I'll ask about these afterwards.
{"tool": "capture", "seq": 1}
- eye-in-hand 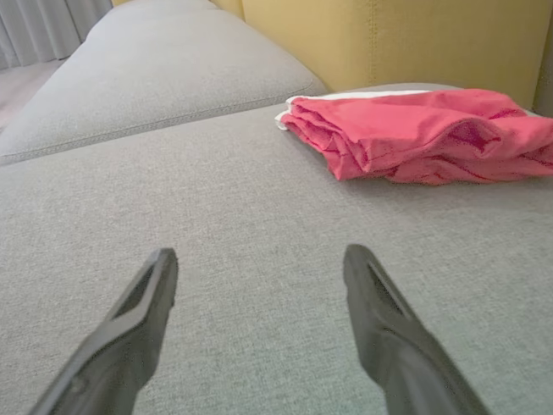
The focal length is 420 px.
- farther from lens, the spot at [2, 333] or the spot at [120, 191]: the spot at [120, 191]
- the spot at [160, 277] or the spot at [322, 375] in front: the spot at [160, 277]
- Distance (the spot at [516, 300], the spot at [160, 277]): 7.1 in
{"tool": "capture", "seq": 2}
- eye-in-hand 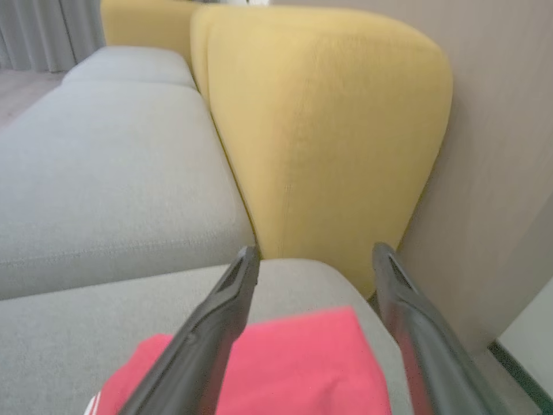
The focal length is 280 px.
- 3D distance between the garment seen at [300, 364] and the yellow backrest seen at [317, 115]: 12.1 in
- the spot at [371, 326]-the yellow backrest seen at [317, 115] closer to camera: the spot at [371, 326]
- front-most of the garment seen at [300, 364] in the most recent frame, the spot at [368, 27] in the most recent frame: the garment seen at [300, 364] in the most recent frame
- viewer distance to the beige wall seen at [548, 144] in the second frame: 13.1 in
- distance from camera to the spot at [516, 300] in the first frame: 8.0 in
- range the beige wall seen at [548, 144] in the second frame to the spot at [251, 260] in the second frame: 17.6 in
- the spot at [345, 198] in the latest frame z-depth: 18.6 in
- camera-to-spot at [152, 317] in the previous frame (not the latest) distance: 3.3 in
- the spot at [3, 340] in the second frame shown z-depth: 10.9 in
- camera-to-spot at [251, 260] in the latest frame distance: 3.9 in
